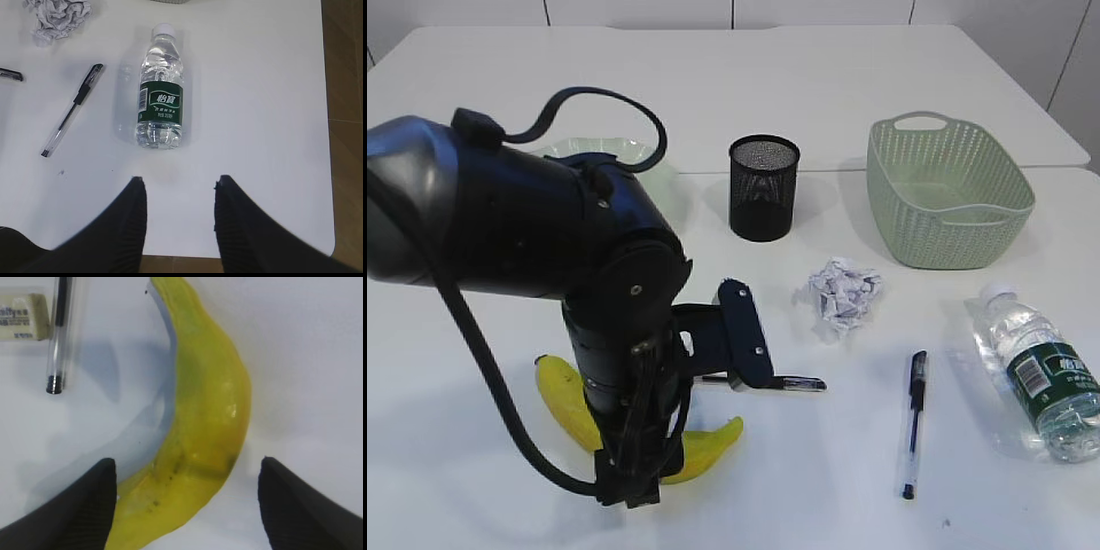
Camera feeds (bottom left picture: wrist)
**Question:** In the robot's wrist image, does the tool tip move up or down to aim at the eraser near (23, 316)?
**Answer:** Go up.

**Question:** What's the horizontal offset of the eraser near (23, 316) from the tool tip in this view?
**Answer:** Around 8.0 centimeters to the left.

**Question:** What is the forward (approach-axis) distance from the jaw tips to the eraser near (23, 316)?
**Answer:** Roughly 4.2 centimeters.

